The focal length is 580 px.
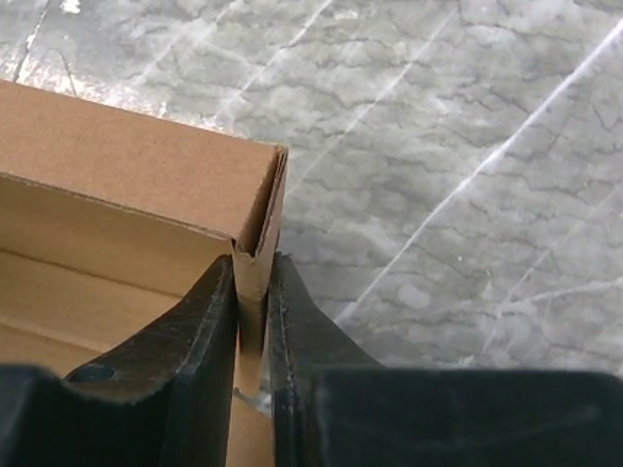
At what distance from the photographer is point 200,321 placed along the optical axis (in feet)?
0.32

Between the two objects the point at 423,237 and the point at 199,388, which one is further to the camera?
the point at 423,237

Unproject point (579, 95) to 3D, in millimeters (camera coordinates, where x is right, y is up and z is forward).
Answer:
(87, 45, 189)

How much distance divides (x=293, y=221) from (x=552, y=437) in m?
0.16

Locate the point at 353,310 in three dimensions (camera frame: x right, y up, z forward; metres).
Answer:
(0.013, -0.024, 0.187)

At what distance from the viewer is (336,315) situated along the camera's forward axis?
187mm

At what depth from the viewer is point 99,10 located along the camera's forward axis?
189mm

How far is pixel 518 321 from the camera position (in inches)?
7.36

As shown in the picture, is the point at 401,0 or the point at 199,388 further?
the point at 401,0

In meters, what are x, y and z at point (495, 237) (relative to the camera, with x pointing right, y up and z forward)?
(0.058, -0.001, 0.188)

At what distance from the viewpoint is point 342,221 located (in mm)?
187

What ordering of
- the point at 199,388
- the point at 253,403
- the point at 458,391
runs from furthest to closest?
the point at 253,403 > the point at 199,388 > the point at 458,391

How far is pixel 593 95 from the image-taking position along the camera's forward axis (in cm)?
18.9

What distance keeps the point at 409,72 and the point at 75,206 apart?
113 millimetres

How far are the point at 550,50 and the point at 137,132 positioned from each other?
0.14 meters

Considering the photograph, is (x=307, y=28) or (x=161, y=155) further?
(x=307, y=28)

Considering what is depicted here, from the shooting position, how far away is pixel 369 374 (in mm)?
35

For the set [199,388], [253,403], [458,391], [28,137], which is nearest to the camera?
[458,391]

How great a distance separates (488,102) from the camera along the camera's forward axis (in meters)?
0.19

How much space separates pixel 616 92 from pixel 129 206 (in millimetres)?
163

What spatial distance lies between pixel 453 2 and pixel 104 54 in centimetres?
11.9

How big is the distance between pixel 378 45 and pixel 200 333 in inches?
5.13

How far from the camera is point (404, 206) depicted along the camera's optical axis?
18.8 cm
